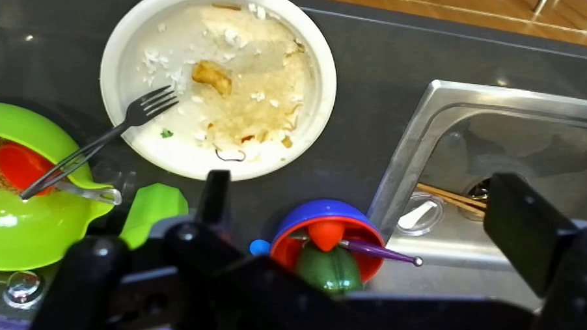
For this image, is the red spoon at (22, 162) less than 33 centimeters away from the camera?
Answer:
no
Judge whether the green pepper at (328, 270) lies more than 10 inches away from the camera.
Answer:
yes
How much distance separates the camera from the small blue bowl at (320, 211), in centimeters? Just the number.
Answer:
55.9
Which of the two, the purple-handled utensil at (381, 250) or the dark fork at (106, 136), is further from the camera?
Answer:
purple-handled utensil
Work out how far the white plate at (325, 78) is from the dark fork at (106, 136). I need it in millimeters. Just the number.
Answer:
212
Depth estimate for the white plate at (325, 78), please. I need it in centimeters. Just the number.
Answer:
45.9
